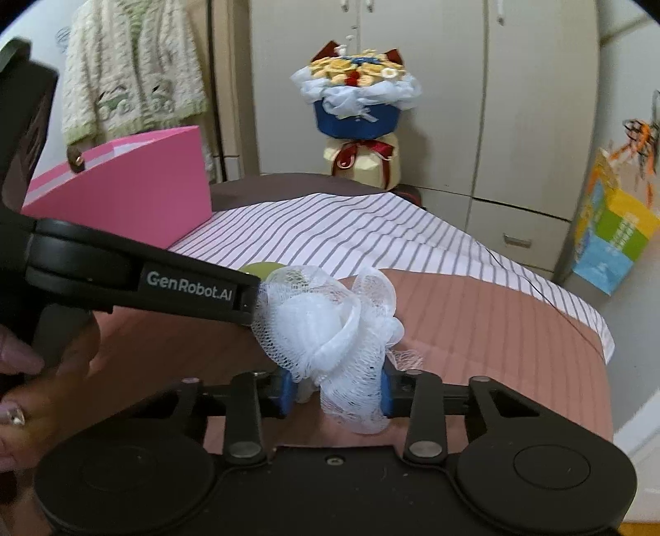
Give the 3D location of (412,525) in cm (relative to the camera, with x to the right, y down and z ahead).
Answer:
(1.3, 3.7, 3.7)

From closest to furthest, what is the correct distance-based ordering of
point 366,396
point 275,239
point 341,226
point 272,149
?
1. point 366,396
2. point 275,239
3. point 341,226
4. point 272,149

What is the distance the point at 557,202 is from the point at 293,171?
0.847 metres

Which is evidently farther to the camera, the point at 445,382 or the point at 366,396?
the point at 445,382

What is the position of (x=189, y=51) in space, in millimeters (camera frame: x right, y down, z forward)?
(-520, -870, 758)

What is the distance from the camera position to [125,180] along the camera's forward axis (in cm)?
20.7

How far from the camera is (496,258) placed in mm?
309

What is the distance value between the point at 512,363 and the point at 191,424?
0.601 feet

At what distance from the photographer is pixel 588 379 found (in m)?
0.154

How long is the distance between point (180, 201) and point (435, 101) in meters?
0.730

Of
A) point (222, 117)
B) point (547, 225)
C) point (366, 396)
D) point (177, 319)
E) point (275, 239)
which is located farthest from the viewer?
point (222, 117)

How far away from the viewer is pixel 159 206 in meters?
0.255

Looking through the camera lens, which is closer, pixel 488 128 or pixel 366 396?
pixel 366 396

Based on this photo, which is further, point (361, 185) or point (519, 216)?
point (519, 216)

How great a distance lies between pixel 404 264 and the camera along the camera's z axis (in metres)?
0.254

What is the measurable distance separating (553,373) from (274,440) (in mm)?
178

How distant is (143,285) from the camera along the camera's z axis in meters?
0.071

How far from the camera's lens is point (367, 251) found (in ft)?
0.867

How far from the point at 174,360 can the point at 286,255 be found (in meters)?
0.129

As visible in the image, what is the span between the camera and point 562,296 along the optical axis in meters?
0.227

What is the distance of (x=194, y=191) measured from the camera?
295 millimetres

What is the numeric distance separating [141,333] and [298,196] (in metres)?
0.257

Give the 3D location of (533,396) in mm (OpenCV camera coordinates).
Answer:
(120, 62, 150)
